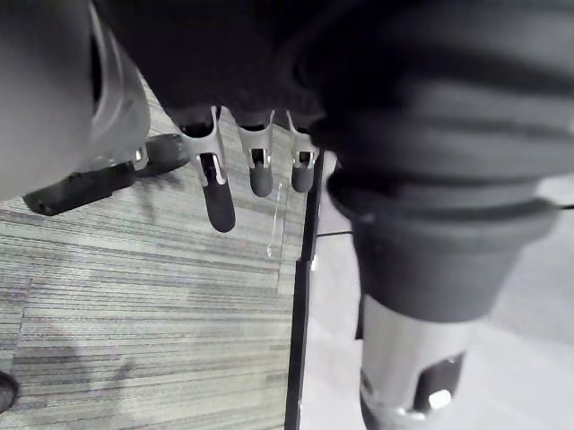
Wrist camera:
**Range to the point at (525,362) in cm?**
35.5 cm.

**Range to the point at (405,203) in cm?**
6.0 cm.

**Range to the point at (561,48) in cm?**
4.0 cm.

